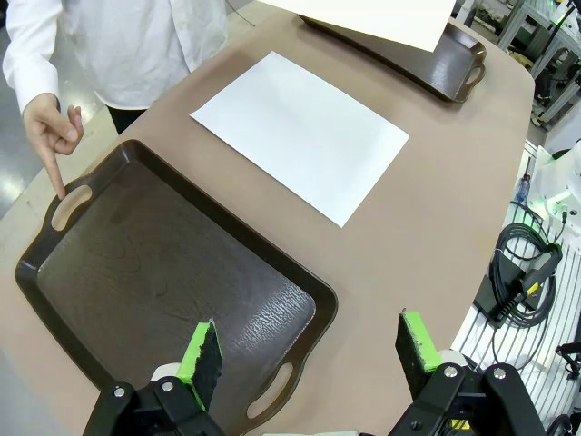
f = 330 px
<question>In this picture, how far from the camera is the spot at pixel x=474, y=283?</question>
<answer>43.5cm</answer>
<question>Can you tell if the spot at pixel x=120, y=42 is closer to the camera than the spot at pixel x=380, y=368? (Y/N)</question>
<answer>N</answer>
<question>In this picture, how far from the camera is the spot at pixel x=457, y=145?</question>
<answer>52.4cm</answer>
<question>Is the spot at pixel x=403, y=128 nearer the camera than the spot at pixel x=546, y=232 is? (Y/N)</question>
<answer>Y</answer>
